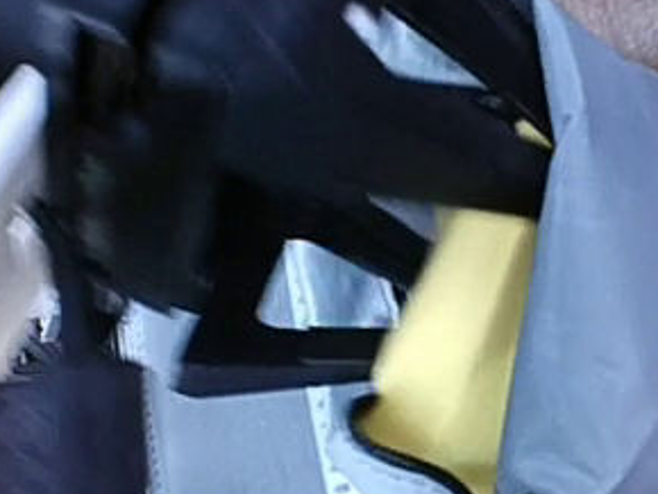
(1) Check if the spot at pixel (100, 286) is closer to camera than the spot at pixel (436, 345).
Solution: No
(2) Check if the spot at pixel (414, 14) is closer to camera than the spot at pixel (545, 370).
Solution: No
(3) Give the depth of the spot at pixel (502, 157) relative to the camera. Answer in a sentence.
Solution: The photo places the spot at pixel (502, 157) at a depth of 0.112 m.
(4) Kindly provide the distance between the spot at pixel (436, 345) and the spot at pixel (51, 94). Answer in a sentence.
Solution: The vector from the spot at pixel (436, 345) to the spot at pixel (51, 94) has a length of 0.073 m.
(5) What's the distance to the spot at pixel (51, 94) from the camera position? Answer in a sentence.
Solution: The photo places the spot at pixel (51, 94) at a depth of 0.112 m.
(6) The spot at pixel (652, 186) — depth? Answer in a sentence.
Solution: Seen from the camera, the spot at pixel (652, 186) lies at a depth of 0.110 m.
